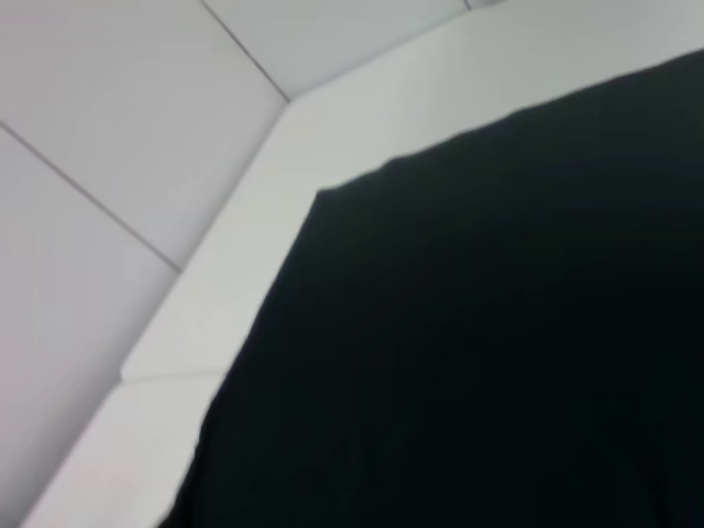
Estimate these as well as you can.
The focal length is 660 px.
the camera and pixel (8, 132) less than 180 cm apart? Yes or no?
yes
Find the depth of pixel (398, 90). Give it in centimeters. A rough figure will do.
around 94 cm
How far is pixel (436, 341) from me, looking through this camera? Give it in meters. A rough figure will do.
around 0.53 m
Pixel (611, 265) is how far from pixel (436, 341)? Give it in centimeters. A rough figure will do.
around 14 cm
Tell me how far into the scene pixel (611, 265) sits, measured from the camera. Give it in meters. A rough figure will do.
around 0.46 m
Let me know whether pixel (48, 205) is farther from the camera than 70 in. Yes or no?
no
